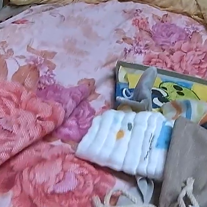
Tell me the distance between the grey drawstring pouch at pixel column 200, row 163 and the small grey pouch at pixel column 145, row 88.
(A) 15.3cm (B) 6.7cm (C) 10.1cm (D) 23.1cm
A
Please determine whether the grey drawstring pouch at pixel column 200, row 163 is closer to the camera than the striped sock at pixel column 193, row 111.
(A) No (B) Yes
B
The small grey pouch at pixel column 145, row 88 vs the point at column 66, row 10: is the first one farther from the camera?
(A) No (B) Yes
A
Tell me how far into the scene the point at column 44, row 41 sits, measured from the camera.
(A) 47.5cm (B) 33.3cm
A
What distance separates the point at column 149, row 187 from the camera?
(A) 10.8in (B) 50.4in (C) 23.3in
A
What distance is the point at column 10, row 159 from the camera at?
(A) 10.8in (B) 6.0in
A
